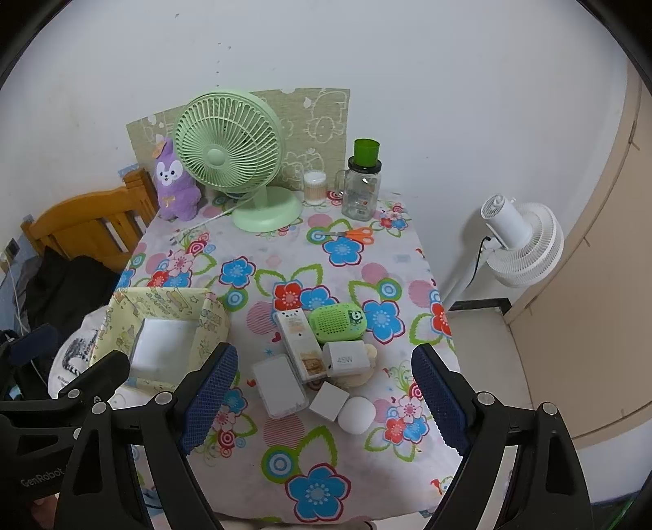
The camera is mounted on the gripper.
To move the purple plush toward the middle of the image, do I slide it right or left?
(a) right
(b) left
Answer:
(a) right
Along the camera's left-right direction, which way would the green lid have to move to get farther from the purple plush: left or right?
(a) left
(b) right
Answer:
(b) right
